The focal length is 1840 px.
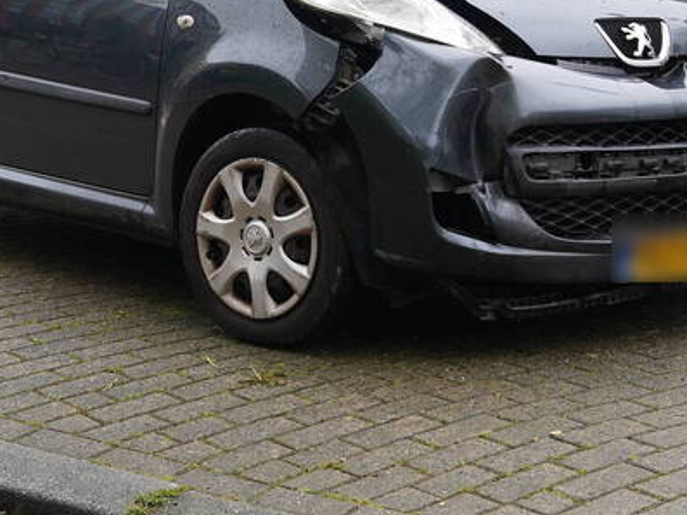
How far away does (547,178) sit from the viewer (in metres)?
4.85

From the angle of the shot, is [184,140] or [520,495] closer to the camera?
[520,495]

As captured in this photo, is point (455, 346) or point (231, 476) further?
point (455, 346)

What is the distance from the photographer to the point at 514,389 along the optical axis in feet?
15.6

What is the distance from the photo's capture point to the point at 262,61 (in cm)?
506

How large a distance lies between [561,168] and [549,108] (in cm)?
17

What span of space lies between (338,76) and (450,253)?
0.57m

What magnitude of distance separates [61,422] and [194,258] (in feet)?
3.25

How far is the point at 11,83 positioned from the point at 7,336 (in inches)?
40.3

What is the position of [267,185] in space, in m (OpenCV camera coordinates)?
(-0.21, -0.20, 5.10)

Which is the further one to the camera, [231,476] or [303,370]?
[303,370]

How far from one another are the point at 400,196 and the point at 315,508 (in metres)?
1.21

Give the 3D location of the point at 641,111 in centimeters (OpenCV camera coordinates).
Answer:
(80, -39, 493)

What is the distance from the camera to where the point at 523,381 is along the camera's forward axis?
15.8ft

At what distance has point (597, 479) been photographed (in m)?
4.01

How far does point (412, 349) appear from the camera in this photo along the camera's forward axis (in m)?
5.17

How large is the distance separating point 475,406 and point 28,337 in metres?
1.45

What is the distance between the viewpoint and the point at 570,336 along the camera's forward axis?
17.5 feet

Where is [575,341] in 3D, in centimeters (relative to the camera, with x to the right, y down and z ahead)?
(66, 24, 527)

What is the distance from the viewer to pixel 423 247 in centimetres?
484

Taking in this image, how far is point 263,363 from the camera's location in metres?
5.03
